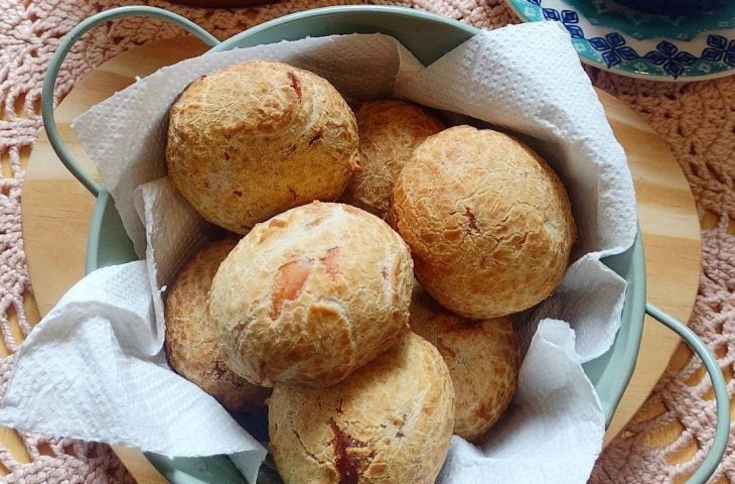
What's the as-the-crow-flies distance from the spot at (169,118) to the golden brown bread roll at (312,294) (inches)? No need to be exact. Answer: ~3 inches
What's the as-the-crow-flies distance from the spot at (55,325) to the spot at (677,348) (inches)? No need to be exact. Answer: ~9 inches
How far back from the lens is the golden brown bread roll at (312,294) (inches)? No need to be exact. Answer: ~13 inches
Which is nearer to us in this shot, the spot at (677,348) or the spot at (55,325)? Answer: the spot at (55,325)
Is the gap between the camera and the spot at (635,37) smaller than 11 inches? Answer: no
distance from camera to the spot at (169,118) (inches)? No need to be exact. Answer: ~15 inches
